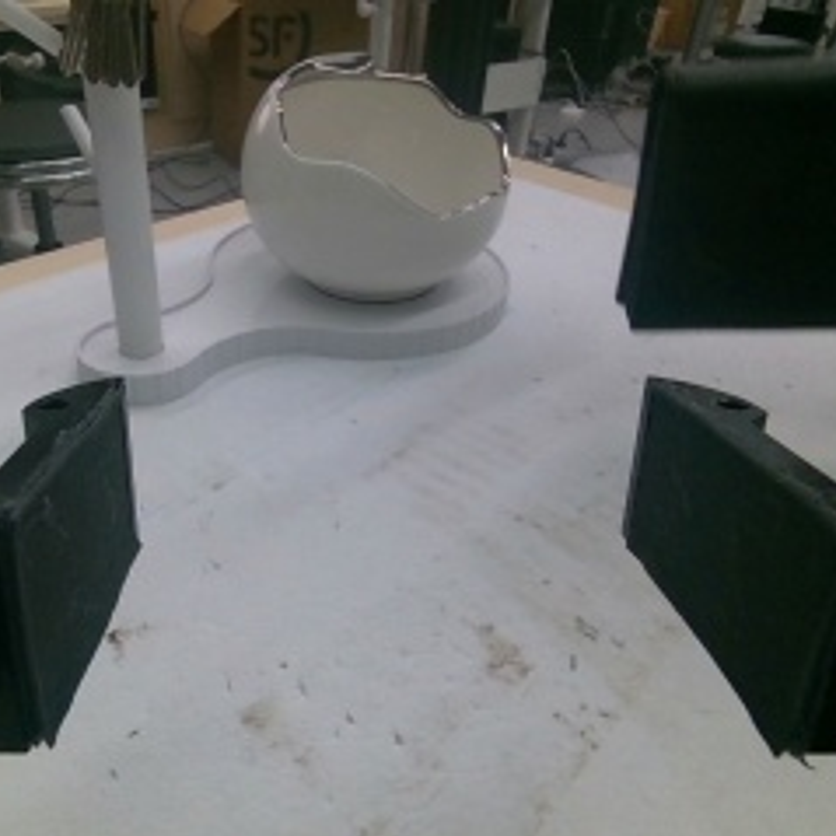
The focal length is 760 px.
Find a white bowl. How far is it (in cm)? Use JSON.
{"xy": [348, 218], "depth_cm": 34.0}
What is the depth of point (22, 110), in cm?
121.7
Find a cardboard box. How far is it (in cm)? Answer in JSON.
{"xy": [250, 36], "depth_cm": 241.8}
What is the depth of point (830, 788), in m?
0.20
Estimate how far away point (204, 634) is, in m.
0.23
